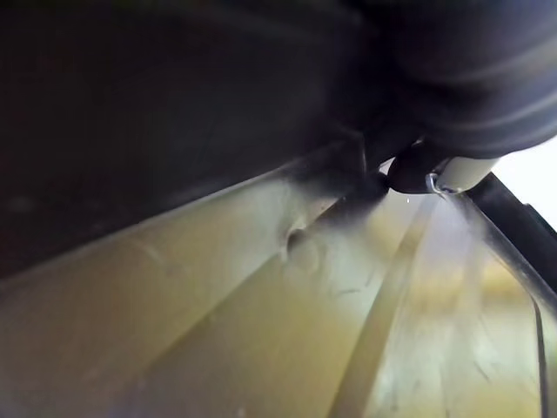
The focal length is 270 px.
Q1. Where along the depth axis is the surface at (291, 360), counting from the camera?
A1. 0.083 m

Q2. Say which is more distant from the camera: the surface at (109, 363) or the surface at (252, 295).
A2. The surface at (252, 295)

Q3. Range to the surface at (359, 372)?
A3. 0.093 m

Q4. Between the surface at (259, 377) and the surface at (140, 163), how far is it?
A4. 0.068 m

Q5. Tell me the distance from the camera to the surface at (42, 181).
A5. 0.063 m

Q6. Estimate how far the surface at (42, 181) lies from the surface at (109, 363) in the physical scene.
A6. 0.044 m

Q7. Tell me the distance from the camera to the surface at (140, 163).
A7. 0.077 m

